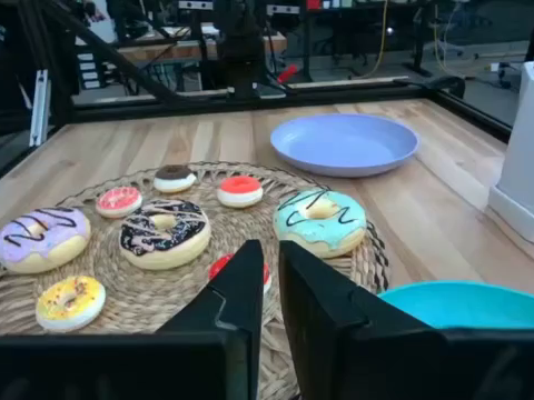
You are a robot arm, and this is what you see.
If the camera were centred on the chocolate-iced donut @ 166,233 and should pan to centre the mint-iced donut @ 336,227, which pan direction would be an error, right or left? Left
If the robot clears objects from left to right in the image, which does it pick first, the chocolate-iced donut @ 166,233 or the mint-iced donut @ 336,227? The chocolate-iced donut
